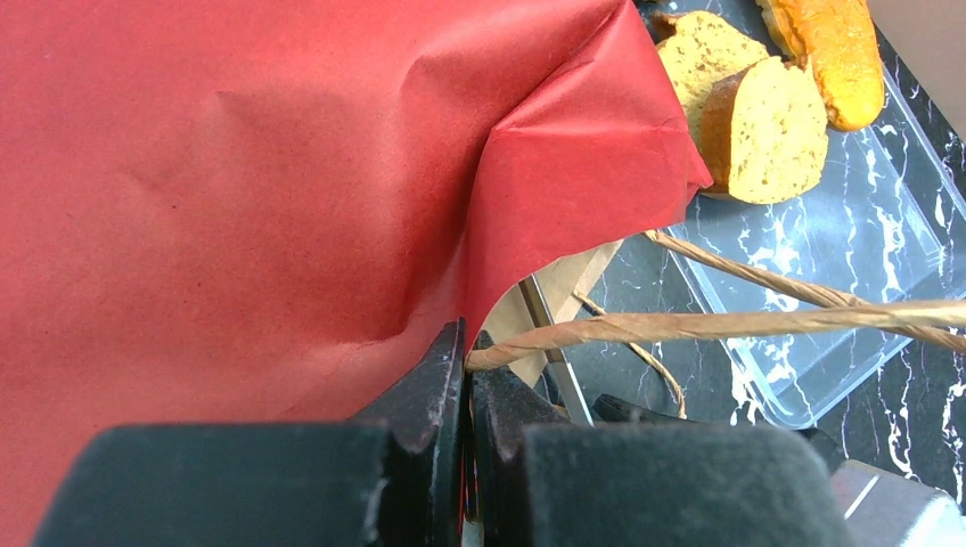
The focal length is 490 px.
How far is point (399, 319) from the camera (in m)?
0.163
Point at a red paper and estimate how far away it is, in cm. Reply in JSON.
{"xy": [300, 170], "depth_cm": 15.8}
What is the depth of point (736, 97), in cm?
28.2
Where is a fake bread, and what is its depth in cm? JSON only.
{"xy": [762, 120], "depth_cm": 29.6}
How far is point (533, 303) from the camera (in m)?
0.285
